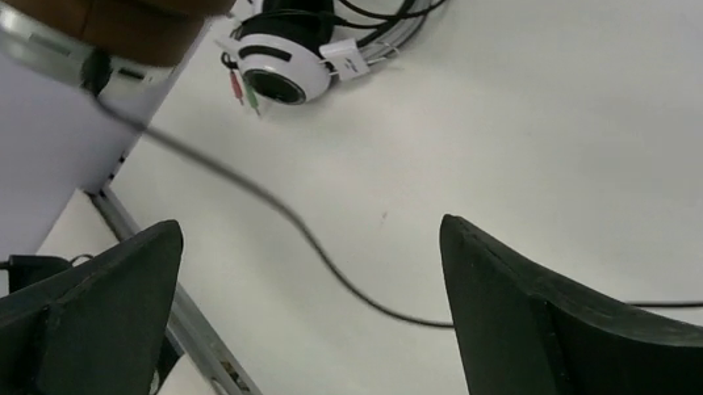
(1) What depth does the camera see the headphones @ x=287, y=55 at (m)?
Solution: ~0.479 meters.
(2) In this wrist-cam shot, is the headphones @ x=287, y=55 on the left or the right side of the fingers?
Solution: Left.
